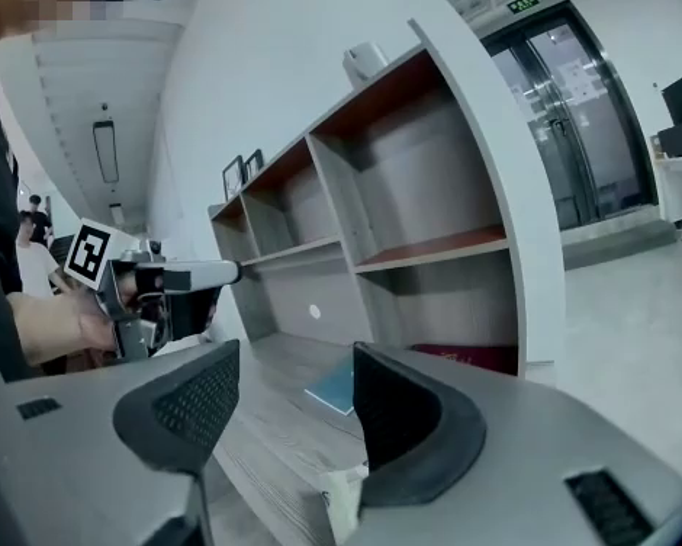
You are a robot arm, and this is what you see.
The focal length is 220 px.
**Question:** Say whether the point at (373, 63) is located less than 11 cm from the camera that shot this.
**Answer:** No

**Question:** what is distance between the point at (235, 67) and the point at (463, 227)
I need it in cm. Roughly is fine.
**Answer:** Roughly 97 cm

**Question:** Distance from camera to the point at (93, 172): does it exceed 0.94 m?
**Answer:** Yes

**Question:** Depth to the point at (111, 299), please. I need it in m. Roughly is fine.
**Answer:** Roughly 0.14 m

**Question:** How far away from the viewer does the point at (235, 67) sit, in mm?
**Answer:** Roughly 572 mm

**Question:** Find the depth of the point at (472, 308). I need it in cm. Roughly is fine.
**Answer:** Roughly 42 cm

